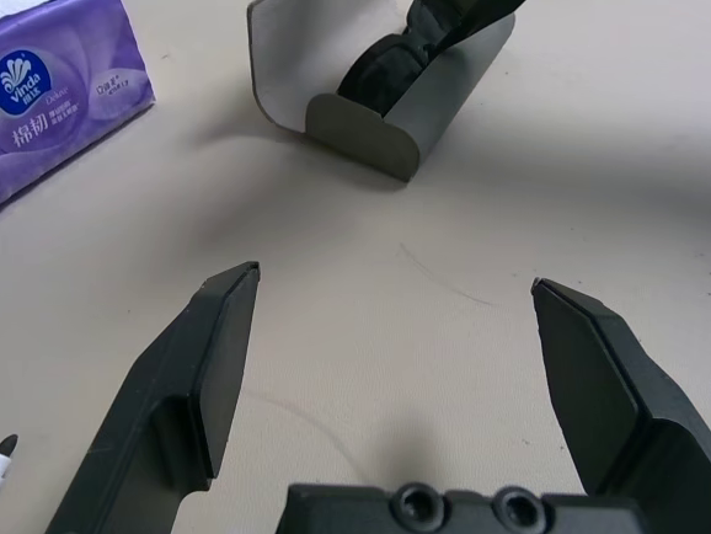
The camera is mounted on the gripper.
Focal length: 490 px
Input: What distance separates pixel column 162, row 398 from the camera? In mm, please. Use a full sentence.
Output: From the viewpoint of this photo, pixel column 162, row 398 is 79 millimeters away.
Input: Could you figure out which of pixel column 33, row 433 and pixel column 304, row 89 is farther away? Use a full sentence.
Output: Comparing pixel column 33, row 433 with pixel column 304, row 89, the object at greater depth is pixel column 304, row 89.
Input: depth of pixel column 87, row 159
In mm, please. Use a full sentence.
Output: The camera sees pixel column 87, row 159 at a depth of 229 millimeters.
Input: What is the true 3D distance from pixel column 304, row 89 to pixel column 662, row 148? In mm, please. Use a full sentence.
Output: Measured in 3D, the distance from pixel column 304, row 89 to pixel column 662, row 148 is 191 millimeters.
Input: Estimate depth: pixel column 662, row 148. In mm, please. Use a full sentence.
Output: The range from the camera to pixel column 662, row 148 is 251 millimeters.
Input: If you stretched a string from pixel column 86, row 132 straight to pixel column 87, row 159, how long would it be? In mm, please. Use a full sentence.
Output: distance from pixel column 86, row 132 to pixel column 87, row 159 is roughly 13 millimeters
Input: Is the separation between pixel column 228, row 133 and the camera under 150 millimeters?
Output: No
